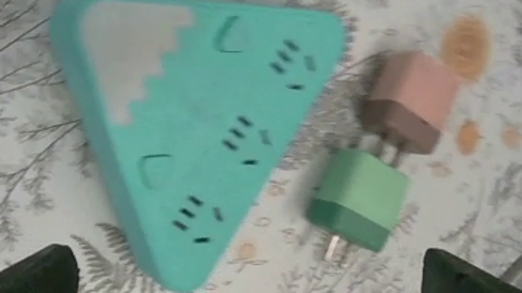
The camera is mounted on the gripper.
<question>So in this frame, is the green plug at (357, 201) off to the right or the left of the gripper?</question>
<answer>right</answer>
<question>Compared to the pink plug at (411, 98), is the green plug at (357, 201) down or up on screen?</question>
<answer>down</answer>
<question>if the gripper shifts left, is it moving away from the pink plug at (411, 98)?</question>
<answer>yes</answer>
